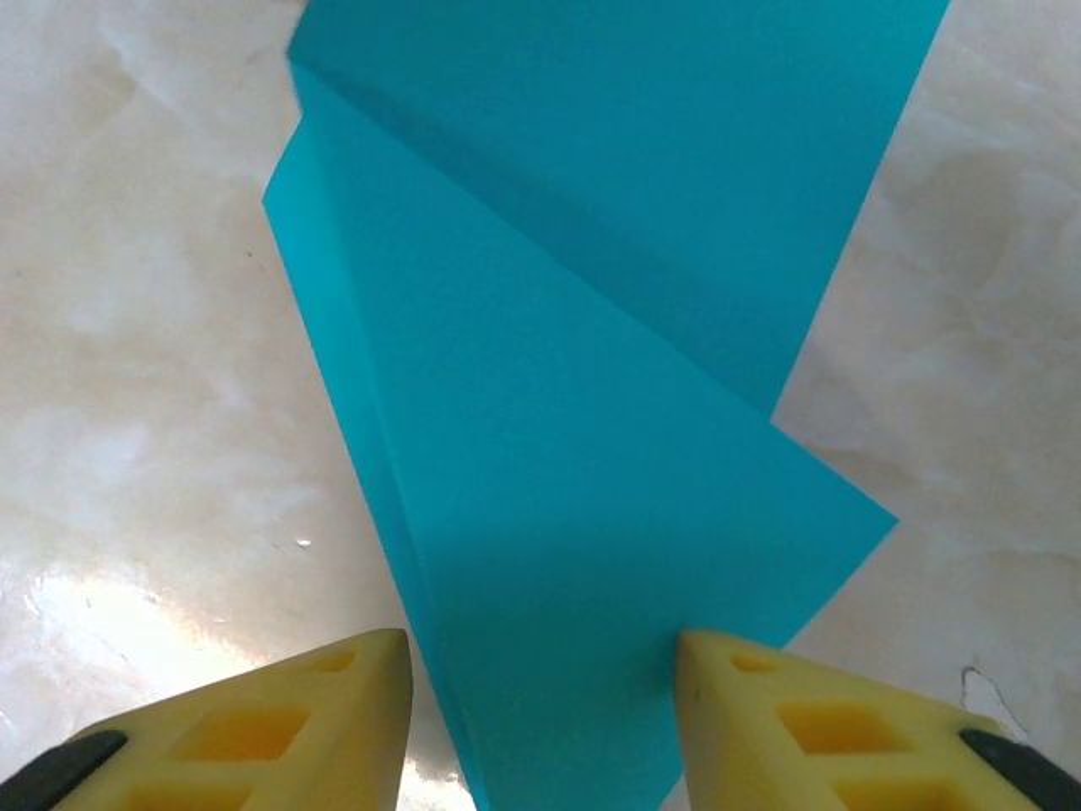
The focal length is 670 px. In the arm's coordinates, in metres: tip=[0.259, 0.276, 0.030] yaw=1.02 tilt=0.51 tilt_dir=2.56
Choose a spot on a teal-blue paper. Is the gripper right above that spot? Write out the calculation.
Teal-blue paper: at (583, 485)
Going straight down, the gripper lands at: (544, 654)
Offset right in the image ≈ 0.006 m
Offset up in the image ≈ 0.025 m
Image right, in the arm's axes = (cos(yaw), sin(yaw)) = (cos(1.02), sin(1.02)) = (0.523, 0.852)
Image up, in the arm's axes = (-sin(yaw), cos(yaw)) = (-0.852, 0.523)
Move = offset right × image right + offset up × image up = 0.006 × (0.523, 0.852) + 0.025 × (-0.852, 0.523) = (-0.018, 0.018) m
Goal = tip + move = (0.259, 0.276) + (-0.018, 0.018) = (0.241, 0.294) m
Distance to move = √((-0.018)² + 0.018²) = 0.025 m
Lined up (within 0.02 m)? 0.025 ≥ 0.02, so no
